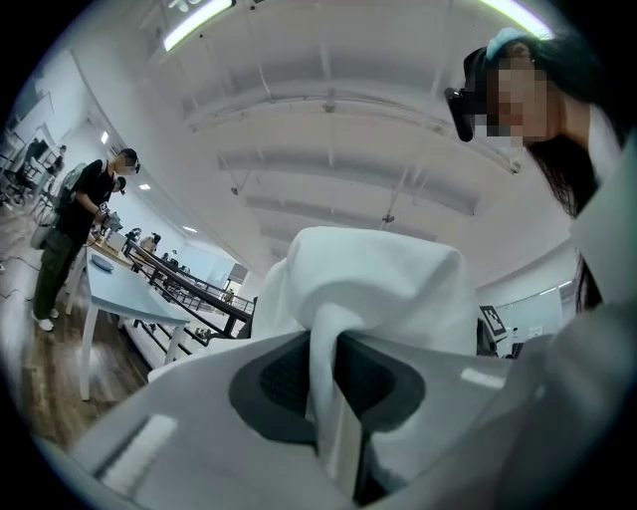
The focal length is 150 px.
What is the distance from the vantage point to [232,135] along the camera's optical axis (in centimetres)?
219.6

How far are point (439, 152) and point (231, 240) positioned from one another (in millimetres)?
5477

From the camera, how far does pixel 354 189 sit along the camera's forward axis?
286.3 cm

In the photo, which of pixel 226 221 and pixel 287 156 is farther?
pixel 226 221

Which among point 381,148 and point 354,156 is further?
point 354,156

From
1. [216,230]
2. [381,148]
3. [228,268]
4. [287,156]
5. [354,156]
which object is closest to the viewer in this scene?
[381,148]

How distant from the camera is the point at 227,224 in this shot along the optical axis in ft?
13.231

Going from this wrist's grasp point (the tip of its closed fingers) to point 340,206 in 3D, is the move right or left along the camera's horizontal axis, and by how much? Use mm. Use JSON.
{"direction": "right", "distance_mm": 476}

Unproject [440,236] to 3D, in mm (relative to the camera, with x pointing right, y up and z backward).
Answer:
(2932, 488, -3106)

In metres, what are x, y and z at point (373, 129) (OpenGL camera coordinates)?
(0.755, 1.799, -1.703)

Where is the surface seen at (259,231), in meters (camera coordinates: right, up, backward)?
(-2.300, 0.936, -5.389)

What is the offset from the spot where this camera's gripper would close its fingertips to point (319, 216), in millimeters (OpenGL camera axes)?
(-22, 1097, -3753)

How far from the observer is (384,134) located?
1721 millimetres

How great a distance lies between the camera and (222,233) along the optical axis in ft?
13.089

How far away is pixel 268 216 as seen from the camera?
4590mm

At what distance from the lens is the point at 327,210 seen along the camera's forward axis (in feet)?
12.299

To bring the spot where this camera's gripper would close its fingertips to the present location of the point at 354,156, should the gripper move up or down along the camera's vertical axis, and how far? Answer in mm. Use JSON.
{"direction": "up", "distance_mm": 1727}

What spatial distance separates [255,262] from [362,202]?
187.22 inches

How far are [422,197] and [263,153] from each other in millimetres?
3155

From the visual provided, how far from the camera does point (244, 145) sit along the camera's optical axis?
241.2 cm

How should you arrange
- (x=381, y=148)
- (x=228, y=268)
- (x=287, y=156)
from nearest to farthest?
(x=381, y=148) → (x=287, y=156) → (x=228, y=268)

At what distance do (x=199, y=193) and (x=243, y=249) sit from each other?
2.505 m

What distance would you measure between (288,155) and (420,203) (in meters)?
2.722

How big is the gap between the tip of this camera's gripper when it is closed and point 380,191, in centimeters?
309.1

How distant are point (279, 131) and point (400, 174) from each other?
2196 mm

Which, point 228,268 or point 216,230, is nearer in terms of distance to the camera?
point 216,230

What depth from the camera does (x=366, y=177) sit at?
2.469 metres
